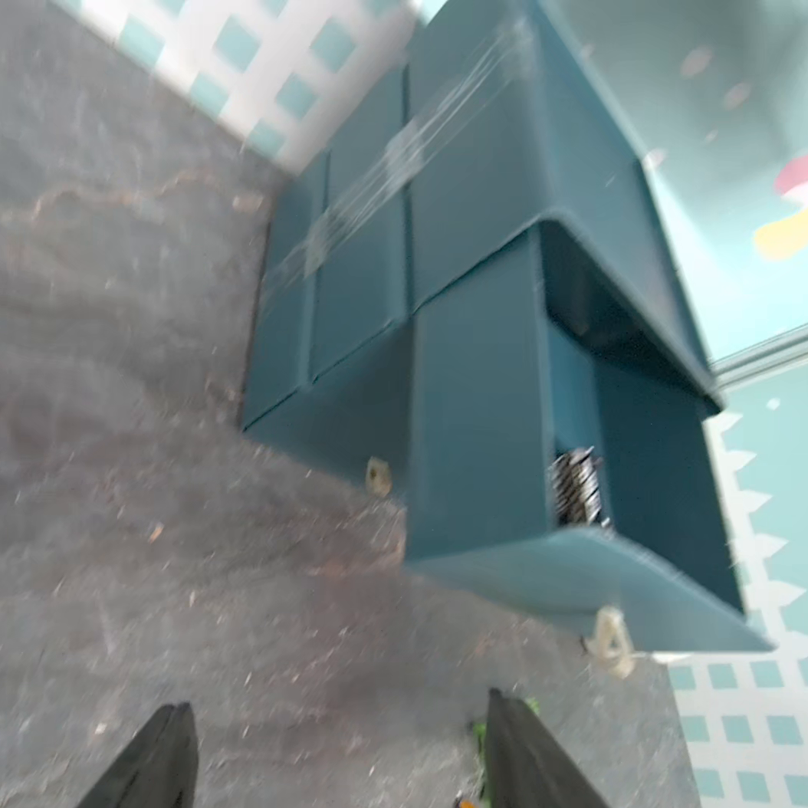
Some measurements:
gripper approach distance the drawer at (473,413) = 0.106 m.
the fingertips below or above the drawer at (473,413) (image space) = Below.
